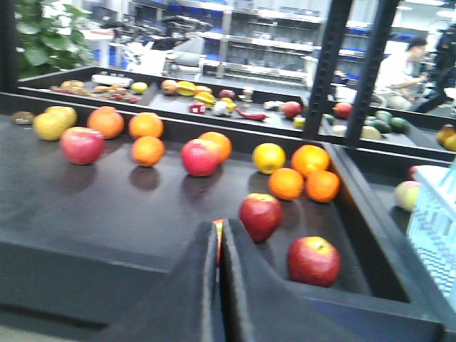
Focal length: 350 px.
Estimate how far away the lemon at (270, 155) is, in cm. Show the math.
Real size ≈ 8.1 cm
Edge pixels: (255, 164), (281, 149)
Size in pixels = √((281 - 255)² + (164 - 149)²) = 30 px
Distance = focal length × real size / size in pixels = 350 × 8.1 / 30 = 94.5 cm
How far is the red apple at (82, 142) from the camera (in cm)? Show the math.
Real size ≈ 8.8 cm
Edge pixels: (82, 127), (82, 164)
Size in pixels = 164 - 127 = 37 px
Distance = focal length × real size / size in pixels = 350 × 8.8 / 37 = 83.2 cm
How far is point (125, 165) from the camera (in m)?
0.89
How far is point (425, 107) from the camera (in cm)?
264.1
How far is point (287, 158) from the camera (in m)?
1.09
